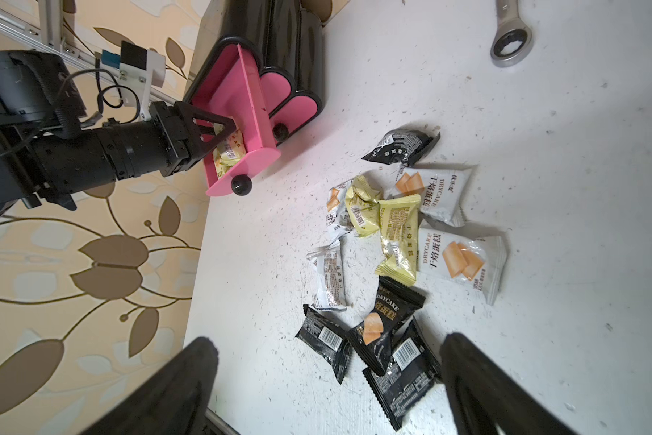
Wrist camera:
Is the arm lined up on the yellow packet at <398, 216>, give or take 34mm?
Nope.
Move the jaws to point at the wrench: how far each way (millimetres)? Answer in a sentence.
Move 179mm to the right and 131mm up to align with the wrench.
How far must the jaws travel forward to reach the level of the wrench (millimetres)? Tell me briefly.
About 222mm.
In gripper-forward terms, how far away is the yellow packet at <398, 216> from the tips (millimetres)? Tell me briefly.
165mm in the pointing direction.
